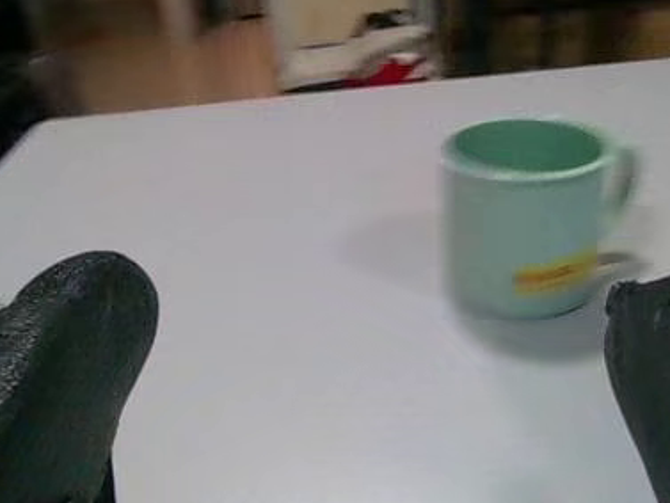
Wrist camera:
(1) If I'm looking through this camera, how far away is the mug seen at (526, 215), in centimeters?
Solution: around 31.9 centimeters
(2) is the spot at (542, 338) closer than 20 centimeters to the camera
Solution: no
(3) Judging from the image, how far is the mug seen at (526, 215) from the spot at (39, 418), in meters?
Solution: around 0.277 meters
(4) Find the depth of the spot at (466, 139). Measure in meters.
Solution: around 0.372 meters
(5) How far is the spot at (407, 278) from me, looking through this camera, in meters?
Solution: around 0.403 meters
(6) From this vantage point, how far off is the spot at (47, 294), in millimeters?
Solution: around 81 millimeters
